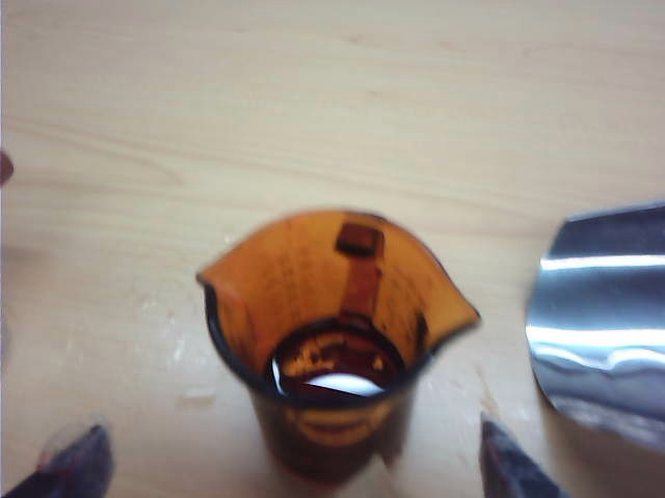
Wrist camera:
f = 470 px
Would the shiny metal scoop at x=596, y=308 be too far away for the gripper fingertips to reach if they can move at most 300 millimetres in a straight line?
No

Moving the shiny metal scoop at x=596, y=308 horizontally to reach the cup at x=330, y=308: right or left?
Left

With a forward move of 160 millimetres, do the fingertips end up beyond where they'd be level with the cup at x=330, y=308?
Yes

